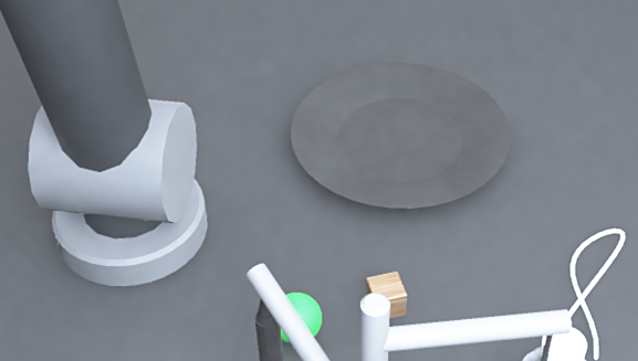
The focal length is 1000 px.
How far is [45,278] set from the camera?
911 millimetres

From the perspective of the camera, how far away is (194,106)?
1079 millimetres

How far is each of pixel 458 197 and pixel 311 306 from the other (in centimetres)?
20.3

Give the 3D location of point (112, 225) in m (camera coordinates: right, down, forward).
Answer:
(-0.181, 0.040, 0.884)

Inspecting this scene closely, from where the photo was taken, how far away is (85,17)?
0.700 meters

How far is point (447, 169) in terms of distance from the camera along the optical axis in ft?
3.254

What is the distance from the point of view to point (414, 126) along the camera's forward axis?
104.0cm

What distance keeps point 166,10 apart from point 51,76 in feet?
1.602

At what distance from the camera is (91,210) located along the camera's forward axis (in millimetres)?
861

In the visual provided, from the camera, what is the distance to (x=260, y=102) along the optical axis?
1081mm

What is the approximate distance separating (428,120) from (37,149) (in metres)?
0.407

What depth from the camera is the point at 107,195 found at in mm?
840

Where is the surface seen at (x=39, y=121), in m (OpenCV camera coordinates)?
(-0.233, -0.049, 0.843)

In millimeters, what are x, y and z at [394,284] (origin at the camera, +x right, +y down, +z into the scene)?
(65, 89, 858)

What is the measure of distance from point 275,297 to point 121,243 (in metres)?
0.318

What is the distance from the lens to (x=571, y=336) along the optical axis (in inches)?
27.13
